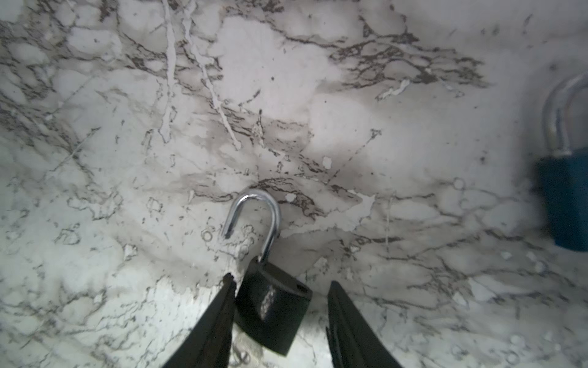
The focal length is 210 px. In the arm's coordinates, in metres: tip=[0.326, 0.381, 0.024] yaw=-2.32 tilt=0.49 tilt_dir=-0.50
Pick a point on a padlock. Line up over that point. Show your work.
Padlock: at (271, 306)
Where the gripper would land: (283, 294)
Offset right in the image ≈ -0.004 m
Offset up in the image ≈ 0.001 m
Image right, in the arm's axes = (cos(yaw), sin(yaw)) = (cos(-2.32), sin(-2.32)) = (-0.681, -0.732)
Image up, in the arm's axes = (-sin(yaw), cos(yaw)) = (0.732, -0.681)
Move = offset right * image right + offset up * image up = -0.004 * (-0.681, -0.732) + 0.001 * (0.732, -0.681) = (0.003, 0.002) m
Target = tip + move = (0.326, 0.381) + (0.003, 0.002) = (0.329, 0.383) m
Length of the move = sqrt(0.003^2 + 0.002^2) = 0.004 m
Lined up already (within 0.02 m)? 0.004 < 0.02, so yes
